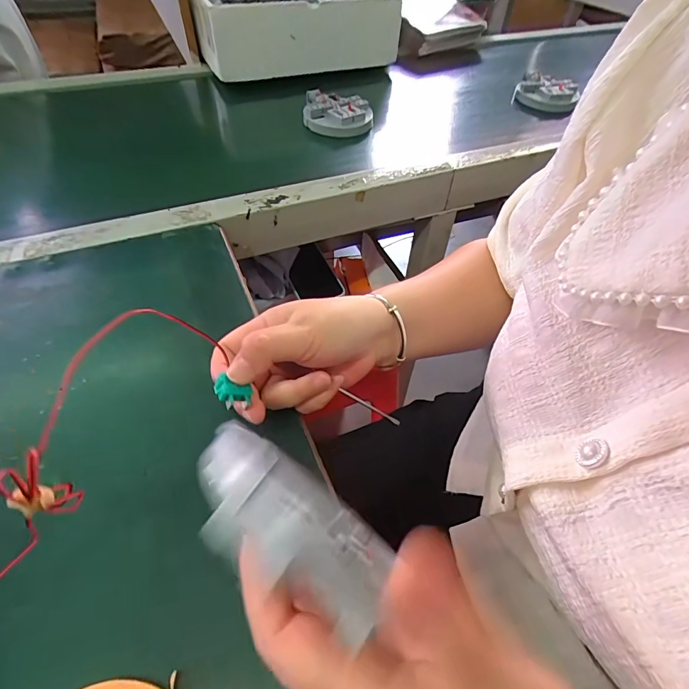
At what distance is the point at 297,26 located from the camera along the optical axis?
0.66m

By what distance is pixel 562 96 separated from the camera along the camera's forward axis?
68.7cm

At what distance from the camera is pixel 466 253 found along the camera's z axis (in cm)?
41.4

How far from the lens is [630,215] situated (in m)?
0.20

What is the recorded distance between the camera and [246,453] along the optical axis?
0.518 ft

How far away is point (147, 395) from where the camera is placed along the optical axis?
0.30m

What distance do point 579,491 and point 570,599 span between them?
2.27 inches

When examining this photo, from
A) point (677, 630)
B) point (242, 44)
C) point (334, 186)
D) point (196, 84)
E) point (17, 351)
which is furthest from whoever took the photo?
point (196, 84)

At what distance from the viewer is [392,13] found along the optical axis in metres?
0.70

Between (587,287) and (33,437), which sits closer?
(587,287)

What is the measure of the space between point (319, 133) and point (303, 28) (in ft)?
0.71

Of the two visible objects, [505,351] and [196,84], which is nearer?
[505,351]

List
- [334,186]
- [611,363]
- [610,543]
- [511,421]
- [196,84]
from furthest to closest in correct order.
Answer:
[196,84], [334,186], [511,421], [611,363], [610,543]

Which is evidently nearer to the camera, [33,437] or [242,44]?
[33,437]

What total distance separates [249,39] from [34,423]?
0.59 m

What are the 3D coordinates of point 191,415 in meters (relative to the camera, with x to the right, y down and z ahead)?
(-0.111, 0.052, 0.300)

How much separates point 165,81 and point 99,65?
159.1 cm

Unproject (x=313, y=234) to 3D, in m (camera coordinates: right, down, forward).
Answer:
(-0.039, -0.137, 0.517)

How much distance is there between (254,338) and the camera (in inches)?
10.23

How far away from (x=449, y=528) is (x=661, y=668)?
0.20m

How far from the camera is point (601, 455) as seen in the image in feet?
0.69

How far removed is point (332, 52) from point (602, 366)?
77.3cm

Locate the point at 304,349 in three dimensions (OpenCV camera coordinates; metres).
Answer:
(-0.026, 0.004, 0.271)
